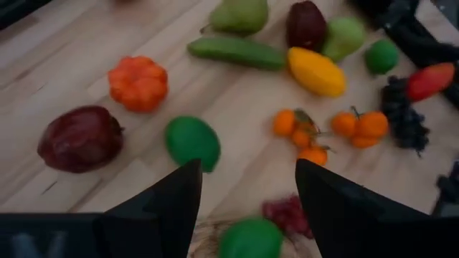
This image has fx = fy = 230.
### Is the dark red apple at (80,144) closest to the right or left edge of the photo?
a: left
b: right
a

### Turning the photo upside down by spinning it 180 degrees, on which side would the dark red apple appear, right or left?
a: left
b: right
b

